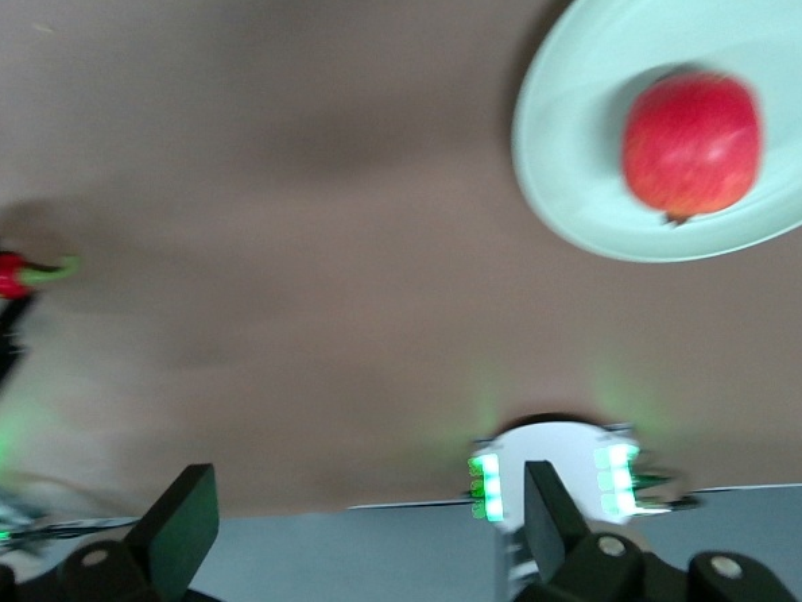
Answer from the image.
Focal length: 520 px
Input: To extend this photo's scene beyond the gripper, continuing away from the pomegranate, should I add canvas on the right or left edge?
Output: Left
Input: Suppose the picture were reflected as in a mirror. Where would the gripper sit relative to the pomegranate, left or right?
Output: Right
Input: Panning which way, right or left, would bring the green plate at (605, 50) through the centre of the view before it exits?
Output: Right
